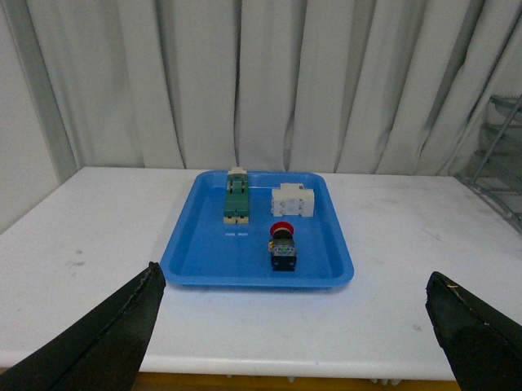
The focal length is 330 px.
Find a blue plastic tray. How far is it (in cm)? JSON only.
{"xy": [209, 252], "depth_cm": 51.2}
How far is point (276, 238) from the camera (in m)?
0.496
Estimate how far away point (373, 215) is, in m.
0.612
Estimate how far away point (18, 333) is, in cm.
38.0
